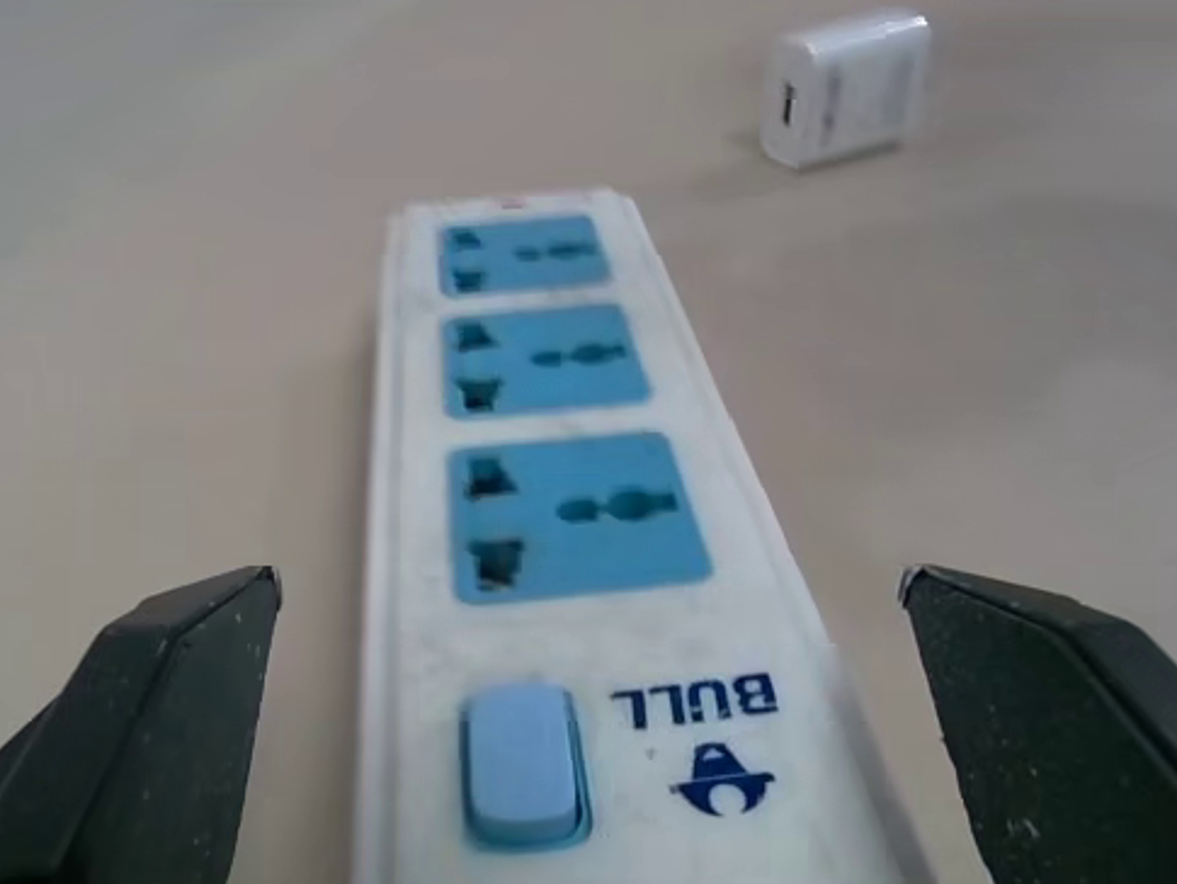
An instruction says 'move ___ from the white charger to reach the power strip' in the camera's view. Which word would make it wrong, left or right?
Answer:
Right.
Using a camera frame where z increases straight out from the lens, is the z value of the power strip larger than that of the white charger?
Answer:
No.
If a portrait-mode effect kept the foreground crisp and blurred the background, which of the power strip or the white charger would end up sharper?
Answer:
The power strip.
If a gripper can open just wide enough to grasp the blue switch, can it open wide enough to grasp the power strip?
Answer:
No.
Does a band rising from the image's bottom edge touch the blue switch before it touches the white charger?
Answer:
Yes.
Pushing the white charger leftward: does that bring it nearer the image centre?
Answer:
Yes.
